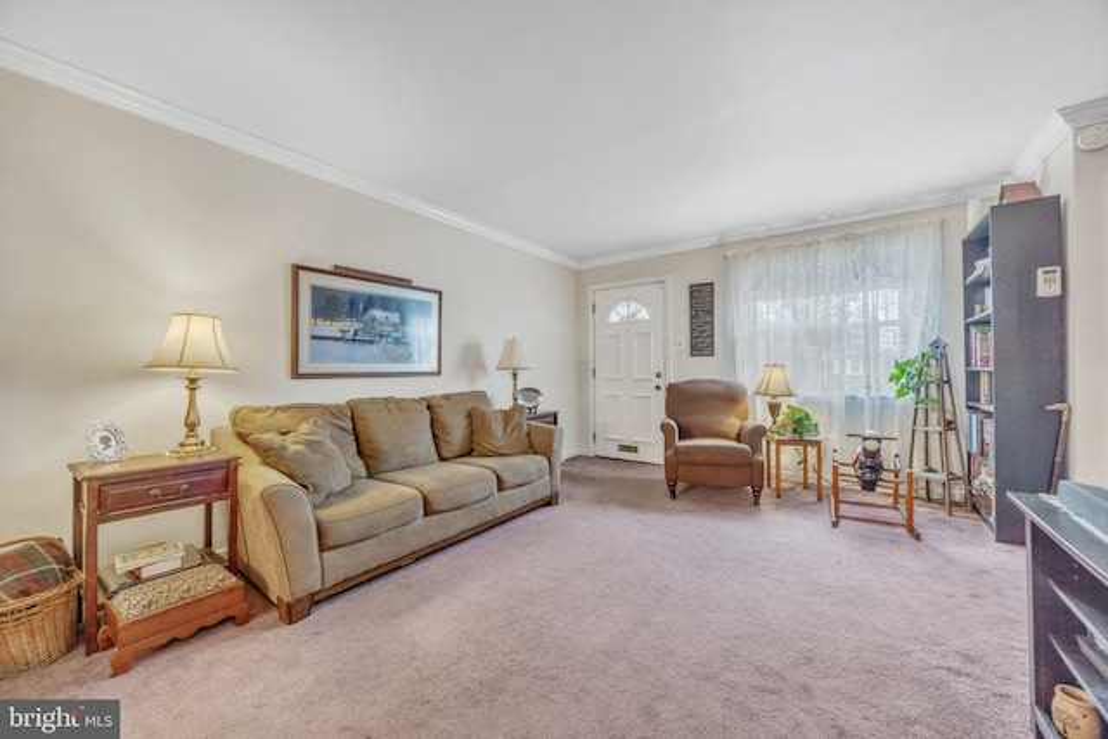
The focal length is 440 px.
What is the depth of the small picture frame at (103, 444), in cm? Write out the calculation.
Edges: (84, 441), (126, 441)
Actual size: about 17.7 cm
Size in the image = 126 - 84 = 42 px
Depth = focal length * actual size / size in the image = 440 * 17.7 / 42 = 185.4 cm
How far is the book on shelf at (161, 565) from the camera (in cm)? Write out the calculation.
Edges: (132, 574), (184, 556)
Actual size: about 23.7 cm
Size in the image = sqrt((184 - 132)^2 + (574 - 556)^2) = 55 px
Depth = focal length * actual size / size in the image = 440 * 23.7 / 55 = 189.6 cm
